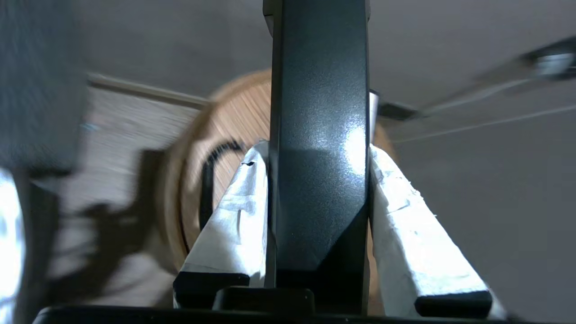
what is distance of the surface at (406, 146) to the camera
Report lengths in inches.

48.6

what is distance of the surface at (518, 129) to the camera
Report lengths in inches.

34.0

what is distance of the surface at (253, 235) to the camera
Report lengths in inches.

2.8

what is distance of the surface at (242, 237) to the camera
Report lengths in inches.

2.8

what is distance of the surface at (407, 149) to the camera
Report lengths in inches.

48.2

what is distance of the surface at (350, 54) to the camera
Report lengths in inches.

3.8

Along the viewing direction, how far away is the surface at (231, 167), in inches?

15.6

